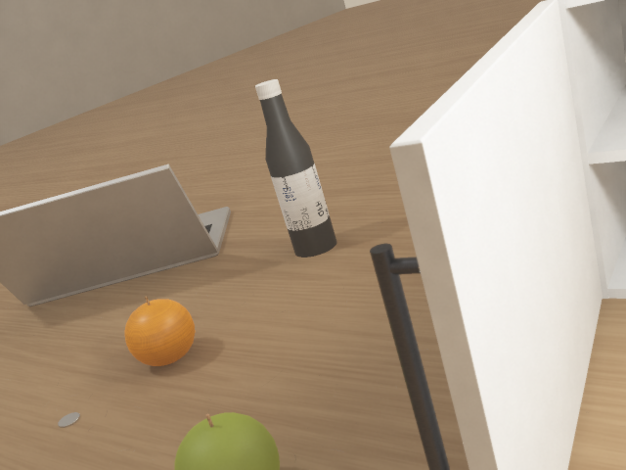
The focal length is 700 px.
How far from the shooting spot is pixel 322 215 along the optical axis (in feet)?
3.03

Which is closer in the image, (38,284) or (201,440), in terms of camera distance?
(201,440)

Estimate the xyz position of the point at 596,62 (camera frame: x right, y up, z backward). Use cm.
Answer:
(25.6, 15.6, -63.6)

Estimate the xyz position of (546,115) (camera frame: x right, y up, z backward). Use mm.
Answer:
(160, 82, -481)

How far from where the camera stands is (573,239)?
53.6cm

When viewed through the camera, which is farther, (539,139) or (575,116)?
(575,116)

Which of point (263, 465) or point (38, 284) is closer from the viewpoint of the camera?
point (263, 465)

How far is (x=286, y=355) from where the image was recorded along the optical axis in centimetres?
70.7

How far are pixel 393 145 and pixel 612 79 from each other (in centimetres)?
50.9

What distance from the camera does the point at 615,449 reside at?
0.47 meters

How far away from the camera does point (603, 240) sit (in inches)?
24.77

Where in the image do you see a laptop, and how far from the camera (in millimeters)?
(104, 236), 968 millimeters

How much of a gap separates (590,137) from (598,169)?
36 mm

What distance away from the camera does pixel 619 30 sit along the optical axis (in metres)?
0.74

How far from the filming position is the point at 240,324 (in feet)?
2.64

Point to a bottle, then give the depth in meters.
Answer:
[294,177], 0.895 meters

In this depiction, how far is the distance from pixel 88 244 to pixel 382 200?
1.419 ft

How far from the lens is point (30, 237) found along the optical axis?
0.95 meters

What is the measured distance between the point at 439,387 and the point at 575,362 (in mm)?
120
